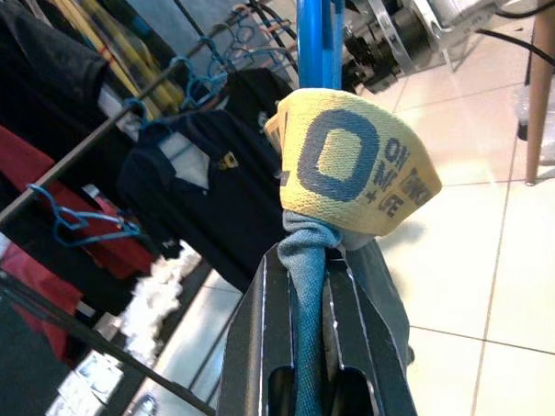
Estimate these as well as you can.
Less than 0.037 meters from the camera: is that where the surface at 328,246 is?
nope
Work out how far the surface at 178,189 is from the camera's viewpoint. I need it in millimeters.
about 960 millimeters
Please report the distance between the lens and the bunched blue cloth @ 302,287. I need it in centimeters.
about 8 centimeters
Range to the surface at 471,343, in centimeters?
about 93 centimeters
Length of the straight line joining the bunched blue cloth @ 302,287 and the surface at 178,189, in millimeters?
about 921 millimeters
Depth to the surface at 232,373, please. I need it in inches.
about 3 inches
